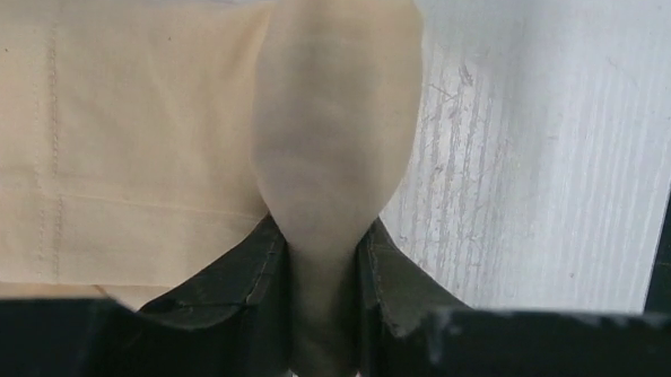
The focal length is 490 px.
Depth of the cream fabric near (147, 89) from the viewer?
I'd say 5.5 in.

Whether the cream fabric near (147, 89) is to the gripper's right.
No.

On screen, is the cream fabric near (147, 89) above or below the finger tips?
The cream fabric near (147, 89) appears above the finger tips in the photo.

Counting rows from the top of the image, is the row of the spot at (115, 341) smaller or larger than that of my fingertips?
The row number is larger for the spot at (115, 341).

